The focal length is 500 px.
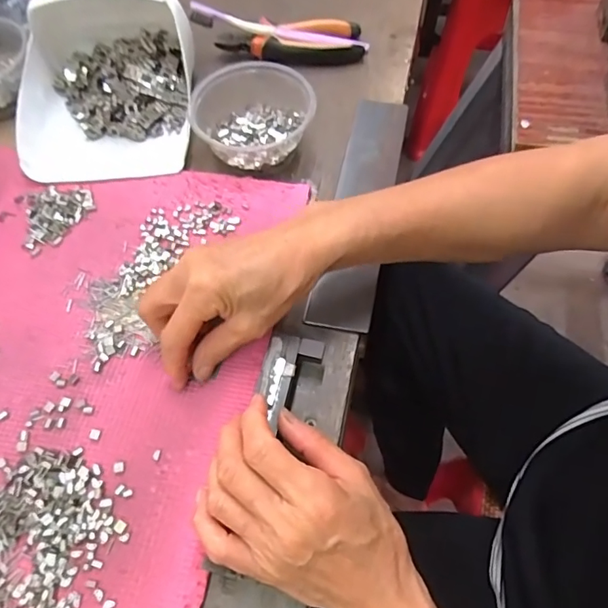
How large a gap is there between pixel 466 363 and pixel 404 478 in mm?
261

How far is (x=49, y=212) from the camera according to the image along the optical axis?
1.377 feet

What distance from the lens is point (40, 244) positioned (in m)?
0.411

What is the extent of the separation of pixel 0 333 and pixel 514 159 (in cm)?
39.1

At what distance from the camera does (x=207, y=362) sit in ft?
1.114

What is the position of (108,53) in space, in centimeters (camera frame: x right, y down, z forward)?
(-19.0, -24.3, 48.4)

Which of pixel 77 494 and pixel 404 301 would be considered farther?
pixel 404 301

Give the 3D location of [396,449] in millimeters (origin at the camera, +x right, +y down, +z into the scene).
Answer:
(135, 213, 730)

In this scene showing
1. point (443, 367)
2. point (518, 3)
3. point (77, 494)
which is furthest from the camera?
point (518, 3)

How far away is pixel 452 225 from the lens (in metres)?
0.330

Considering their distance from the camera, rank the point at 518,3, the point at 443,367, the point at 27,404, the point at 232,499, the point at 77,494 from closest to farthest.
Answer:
the point at 232,499
the point at 77,494
the point at 27,404
the point at 443,367
the point at 518,3

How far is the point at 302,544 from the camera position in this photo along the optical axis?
25.6 cm

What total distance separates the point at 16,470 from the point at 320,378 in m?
0.209

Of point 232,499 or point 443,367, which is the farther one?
point 443,367

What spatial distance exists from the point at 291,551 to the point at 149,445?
0.410ft

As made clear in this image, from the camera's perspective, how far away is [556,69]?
55.8 centimetres

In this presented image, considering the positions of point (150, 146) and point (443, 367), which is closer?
point (150, 146)

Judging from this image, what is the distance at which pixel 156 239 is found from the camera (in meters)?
0.406

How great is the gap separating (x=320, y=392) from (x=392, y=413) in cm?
37.5

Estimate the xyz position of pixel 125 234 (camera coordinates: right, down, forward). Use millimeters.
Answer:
(-148, -58, 412)

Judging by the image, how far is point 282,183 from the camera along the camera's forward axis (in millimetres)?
433

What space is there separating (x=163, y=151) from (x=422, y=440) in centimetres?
49.7

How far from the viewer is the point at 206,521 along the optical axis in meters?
0.274
